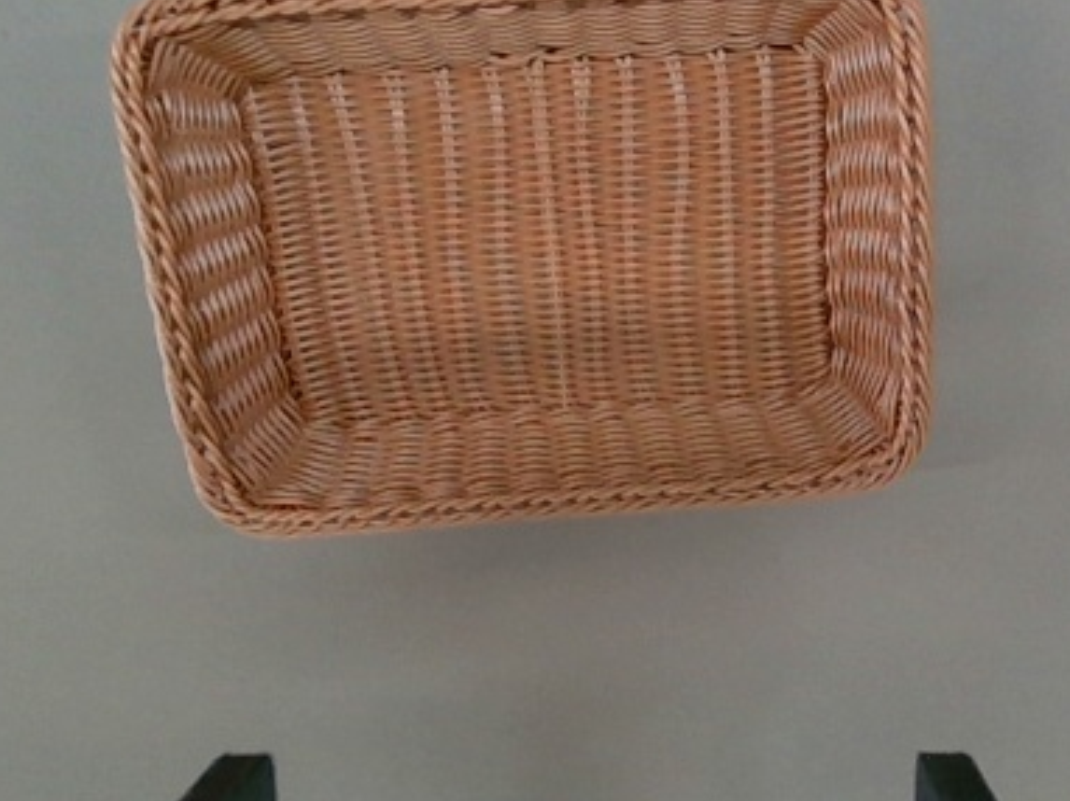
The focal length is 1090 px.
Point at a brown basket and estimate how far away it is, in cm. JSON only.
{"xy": [511, 242], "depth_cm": 53.3}
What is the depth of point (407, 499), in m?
0.507
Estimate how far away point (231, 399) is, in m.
0.499
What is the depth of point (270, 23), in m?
0.454
